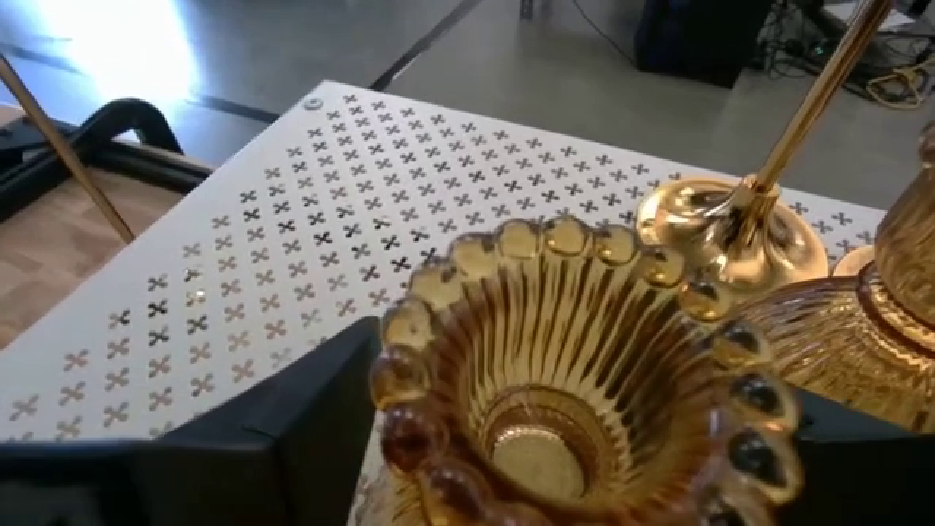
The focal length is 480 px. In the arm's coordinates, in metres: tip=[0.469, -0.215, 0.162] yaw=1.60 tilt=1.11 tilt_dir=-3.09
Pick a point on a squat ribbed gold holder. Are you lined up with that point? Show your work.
Squat ribbed gold holder: pixel (576, 371)
Spot straight below the gripper: (511, 343)
Error right in the picture ≈ 0.012 m
Error up in the picture ≈ -0.013 m
Picture right, in the arm's axes = (cos(yaw), sin(yaw)) = (cos(1.60), sin(1.60)) = (-0.029, 1.000)
Picture up, in the arm's axes = (-sin(yaw), cos(yaw)) = (-1.000, -0.029)
Move = error right × picture right + error up × picture up = 0.012 × (-0.029, 1.000) + (-0.013) × (-1.000, -0.029) = (0.013, 0.012) m
Target = tip + move = (0.469, -0.215) + (0.013, 0.012) = (0.482, -0.203) m
Distance to move = √(0.013² + 0.012²) = 0.018 m
Lined up (within 0.02 m)? 0.018 < 0.02, so yes
